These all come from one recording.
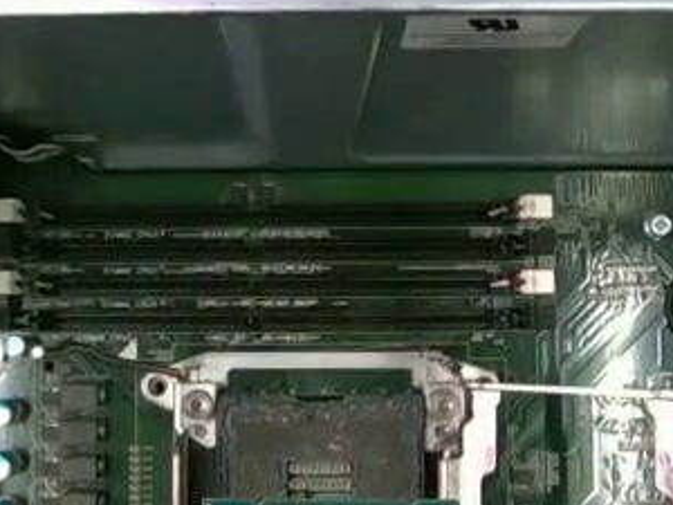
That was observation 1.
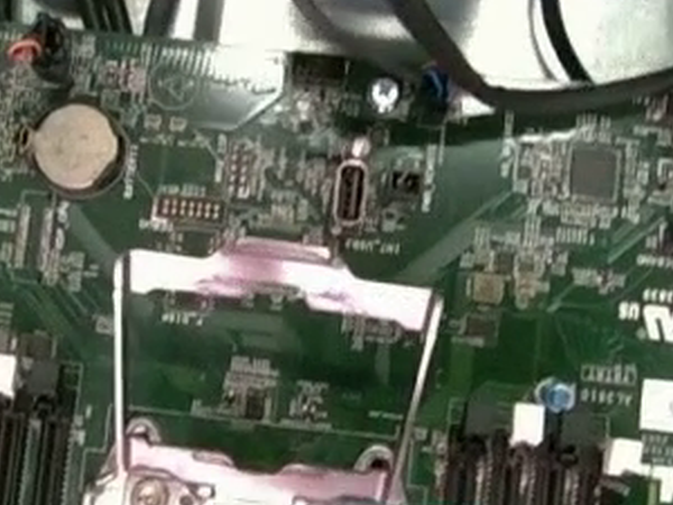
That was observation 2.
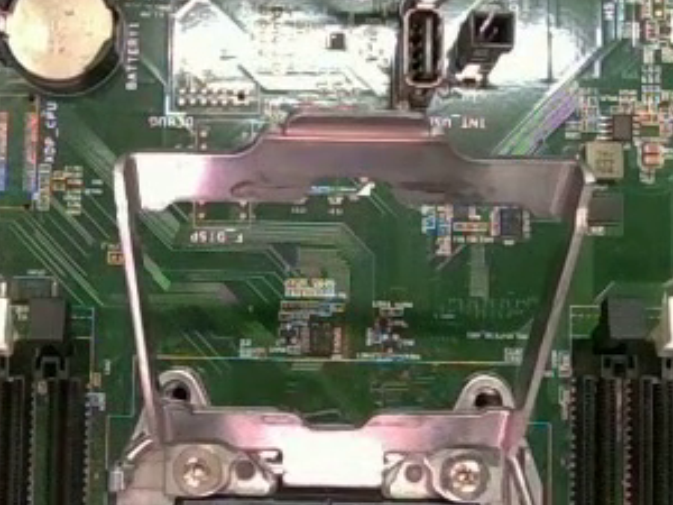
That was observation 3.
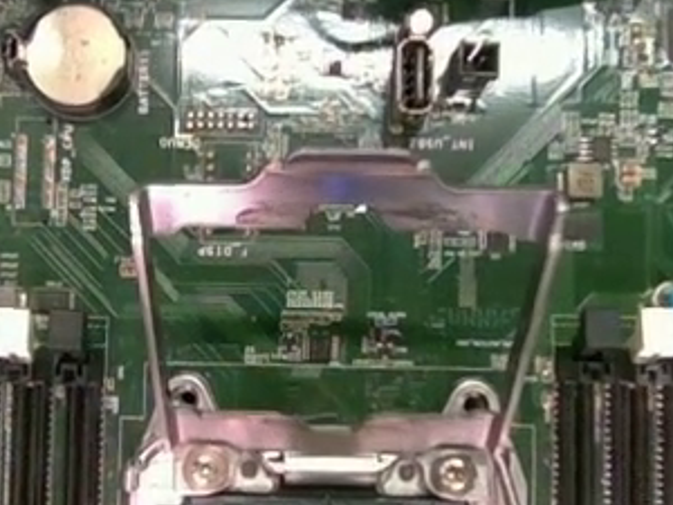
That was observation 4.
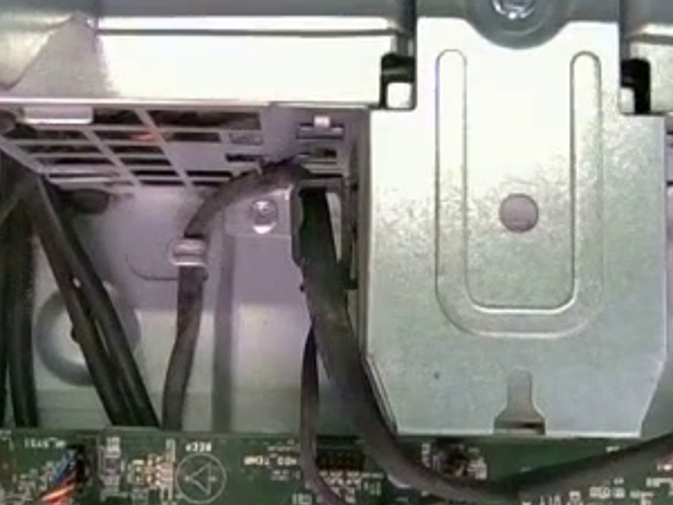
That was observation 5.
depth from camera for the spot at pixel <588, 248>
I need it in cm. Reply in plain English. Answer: The distance between the lens and the spot at pixel <588, 248> is 14.6 centimetres.
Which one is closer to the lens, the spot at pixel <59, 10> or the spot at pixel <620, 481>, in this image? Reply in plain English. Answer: Of the spot at pixel <59, 10> and the spot at pixel <620, 481>, the camera is closer to the spot at pixel <59, 10>.
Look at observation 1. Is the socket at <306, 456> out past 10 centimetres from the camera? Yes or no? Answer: yes
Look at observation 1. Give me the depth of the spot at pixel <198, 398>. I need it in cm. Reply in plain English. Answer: The camera sees the spot at pixel <198, 398> at a depth of 25.2 centimetres.
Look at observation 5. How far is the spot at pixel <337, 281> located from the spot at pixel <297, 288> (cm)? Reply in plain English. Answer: The segment joining the spot at pixel <337, 281> and the spot at pixel <297, 288> has a length of 8.4 centimetres.
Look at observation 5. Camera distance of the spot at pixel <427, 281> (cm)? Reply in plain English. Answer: From the lens, the spot at pixel <427, 281> is about 14.4 centimetres away.
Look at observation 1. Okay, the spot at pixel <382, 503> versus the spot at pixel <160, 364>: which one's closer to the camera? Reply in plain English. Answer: Comparing the spot at pixel <382, 503> and the spot at pixel <160, 364>, the smaller distance from the camera belongs to the spot at pixel <382, 503>.
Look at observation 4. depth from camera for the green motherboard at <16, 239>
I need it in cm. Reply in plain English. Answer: The depth at the green motherboard at <16, 239> is 17.2 centimetres.
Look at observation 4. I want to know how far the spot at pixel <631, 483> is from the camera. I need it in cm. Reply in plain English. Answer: The distance from the camera to the spot at pixel <631, 483> comes out to 17.1 centimetres.
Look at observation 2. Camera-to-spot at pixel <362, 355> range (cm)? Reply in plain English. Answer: Along the camera's viewing axis, the spot at pixel <362, 355> is 20.9 centimetres out.
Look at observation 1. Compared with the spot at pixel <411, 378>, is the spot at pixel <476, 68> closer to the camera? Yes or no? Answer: yes
